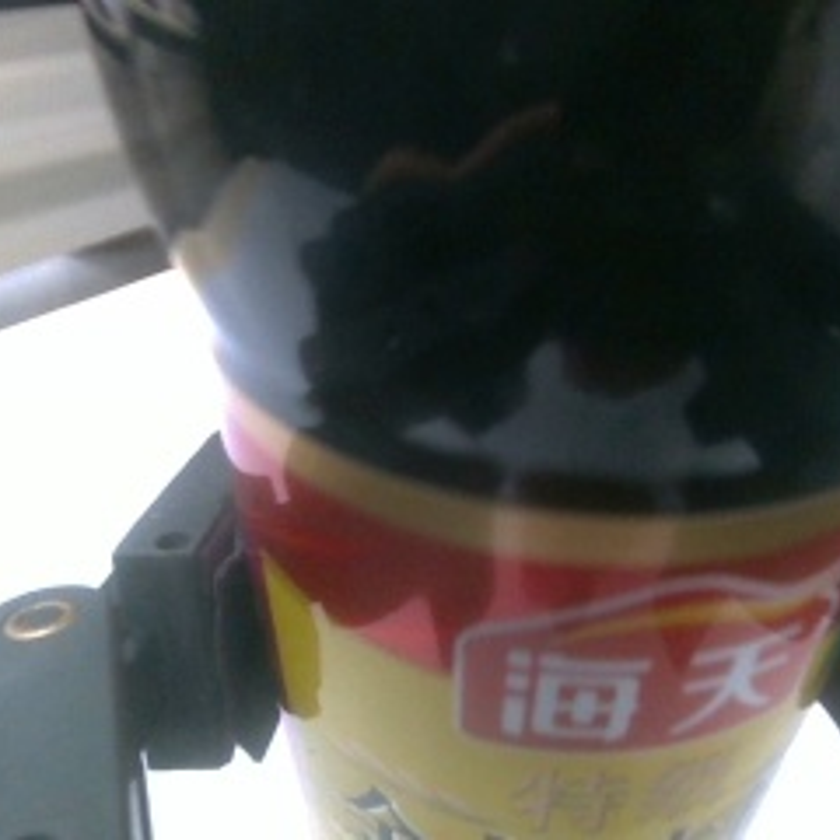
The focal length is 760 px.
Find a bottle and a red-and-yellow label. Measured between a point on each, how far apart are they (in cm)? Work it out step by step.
Bottle: pixel (614, 250), depth: about 3.9 cm
Red-and-yellow label: pixel (551, 659), depth: about 5.7 cm
Offset in the image plane: about 2.7 cm
Depth offset = 5.7 - 3.9 = 1.8 cm
Straight-line distance = sqrt(offset in the image plane^2 + depth offset^2) = sqrt(2.7^2 + 1.8^2) = 3.2 cm
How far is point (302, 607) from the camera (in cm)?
6.7
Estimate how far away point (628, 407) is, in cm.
4.5
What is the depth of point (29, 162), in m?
1.290
